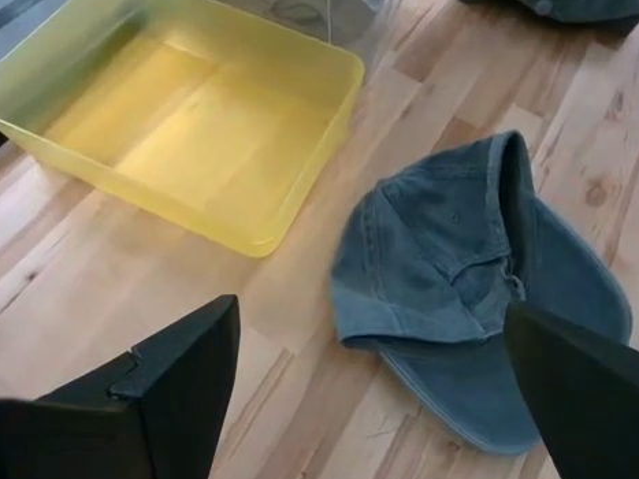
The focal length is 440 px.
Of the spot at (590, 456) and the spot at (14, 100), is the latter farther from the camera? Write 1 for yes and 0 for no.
1
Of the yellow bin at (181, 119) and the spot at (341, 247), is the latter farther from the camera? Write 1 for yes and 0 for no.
0
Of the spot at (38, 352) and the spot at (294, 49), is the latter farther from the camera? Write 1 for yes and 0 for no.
1
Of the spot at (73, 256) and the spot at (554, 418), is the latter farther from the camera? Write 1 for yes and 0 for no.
0
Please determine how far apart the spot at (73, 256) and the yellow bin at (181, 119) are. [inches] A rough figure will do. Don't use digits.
Six inches.
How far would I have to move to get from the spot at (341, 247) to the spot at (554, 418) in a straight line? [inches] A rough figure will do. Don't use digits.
Eleven inches.
